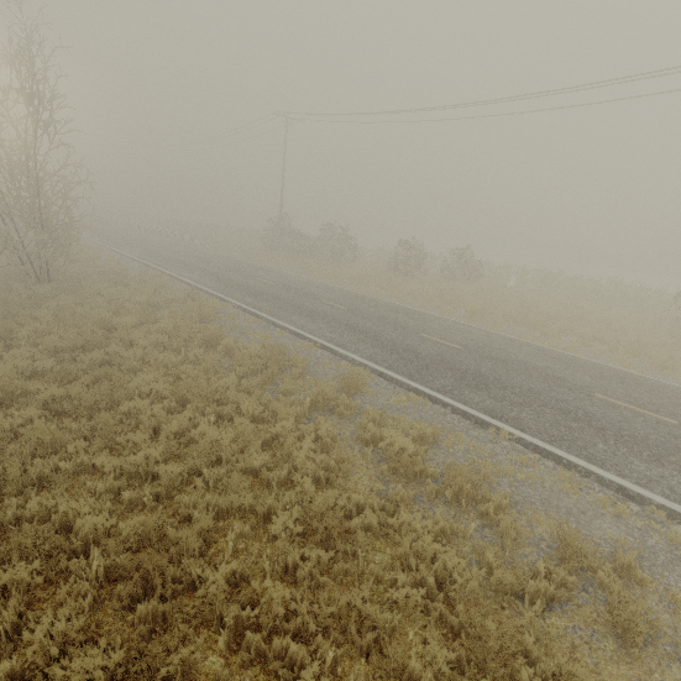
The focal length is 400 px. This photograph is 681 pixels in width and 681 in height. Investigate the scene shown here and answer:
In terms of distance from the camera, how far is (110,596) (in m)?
4.83

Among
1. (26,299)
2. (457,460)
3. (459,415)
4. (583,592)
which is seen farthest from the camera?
(26,299)

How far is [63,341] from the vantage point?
10955 millimetres

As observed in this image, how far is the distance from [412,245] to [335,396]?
20984 mm

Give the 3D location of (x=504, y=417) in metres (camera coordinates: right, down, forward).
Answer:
(3.86, 1.79, 9.44)

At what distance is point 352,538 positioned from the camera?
5.77m

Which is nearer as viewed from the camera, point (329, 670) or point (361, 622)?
point (329, 670)

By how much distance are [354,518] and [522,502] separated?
300 cm

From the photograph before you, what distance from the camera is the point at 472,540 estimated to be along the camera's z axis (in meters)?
6.08

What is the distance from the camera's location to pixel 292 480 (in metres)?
7.07

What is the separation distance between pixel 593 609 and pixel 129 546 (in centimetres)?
616

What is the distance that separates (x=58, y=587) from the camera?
4.94 meters

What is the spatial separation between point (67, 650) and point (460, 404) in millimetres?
8348

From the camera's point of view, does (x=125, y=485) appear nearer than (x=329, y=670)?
No

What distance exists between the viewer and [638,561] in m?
5.95

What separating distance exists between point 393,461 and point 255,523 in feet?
8.32

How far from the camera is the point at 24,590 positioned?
15.0ft

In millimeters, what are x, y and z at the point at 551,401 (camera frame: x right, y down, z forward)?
(5405, 1536, 10303)

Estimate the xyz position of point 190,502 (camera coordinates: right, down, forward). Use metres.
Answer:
(-2.30, 2.48, 6.09)

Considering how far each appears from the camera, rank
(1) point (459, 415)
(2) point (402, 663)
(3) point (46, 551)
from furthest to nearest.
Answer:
(1) point (459, 415) → (3) point (46, 551) → (2) point (402, 663)

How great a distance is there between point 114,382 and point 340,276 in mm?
19378

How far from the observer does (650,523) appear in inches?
262

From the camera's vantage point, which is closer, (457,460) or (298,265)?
(457,460)
